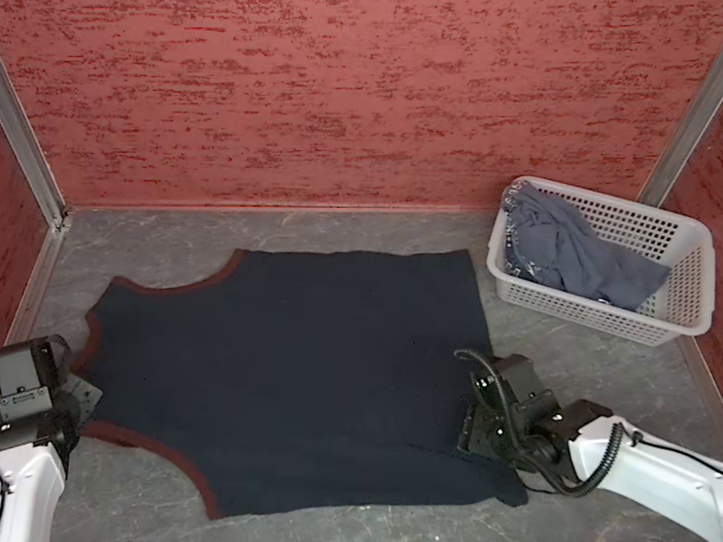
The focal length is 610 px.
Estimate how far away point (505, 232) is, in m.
1.09
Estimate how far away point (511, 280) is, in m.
1.02
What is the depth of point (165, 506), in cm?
86.6
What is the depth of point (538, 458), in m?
0.65
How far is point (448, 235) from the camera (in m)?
1.21
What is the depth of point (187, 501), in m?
0.87
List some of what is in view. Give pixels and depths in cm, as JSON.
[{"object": "grey blue tank top", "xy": [546, 240], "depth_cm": 103.7}, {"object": "white plastic laundry basket", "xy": [604, 262], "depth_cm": 109.3}]
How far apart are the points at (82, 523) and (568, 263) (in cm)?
85.9
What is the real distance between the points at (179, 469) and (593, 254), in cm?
78.2
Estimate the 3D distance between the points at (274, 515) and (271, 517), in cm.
0.6
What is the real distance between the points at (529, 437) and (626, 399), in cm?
40.9
